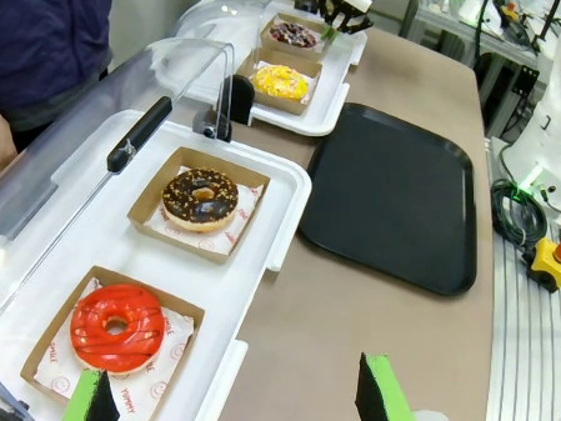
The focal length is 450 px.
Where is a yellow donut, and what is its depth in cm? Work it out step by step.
Position in the image: (275, 80)
Opposite edges: (254, 77), (306, 85)
Size in pixels = √((306 − 254)² + (85 − 77)²) = 53 px
Actual size ≈ 8.8 cm
Distance = focal length × actual size ÷ size in pixels = 450 × 8.8 ÷ 53 = 74.7 cm
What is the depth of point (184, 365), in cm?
43.4
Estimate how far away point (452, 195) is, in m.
0.64
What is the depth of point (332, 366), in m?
0.46
